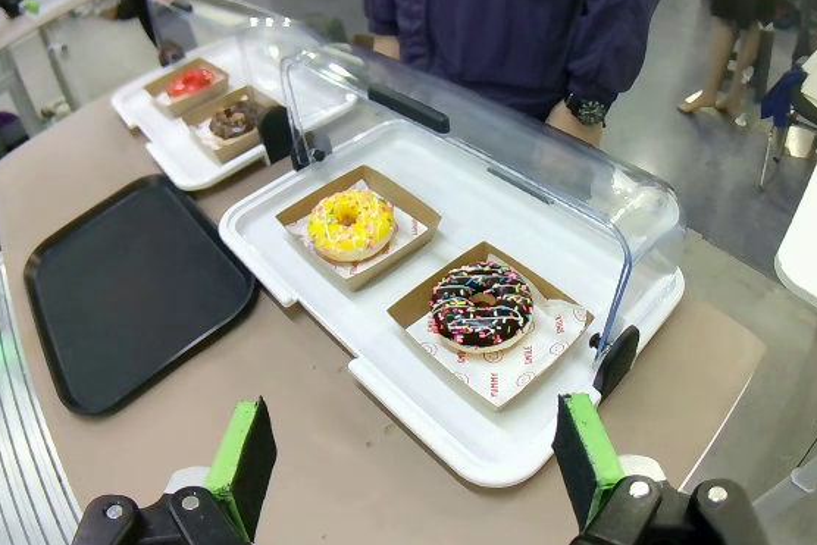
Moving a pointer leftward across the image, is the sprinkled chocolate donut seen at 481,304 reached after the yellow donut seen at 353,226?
No

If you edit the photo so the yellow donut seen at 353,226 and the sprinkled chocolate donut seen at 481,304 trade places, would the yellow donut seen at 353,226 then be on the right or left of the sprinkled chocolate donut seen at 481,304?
Right

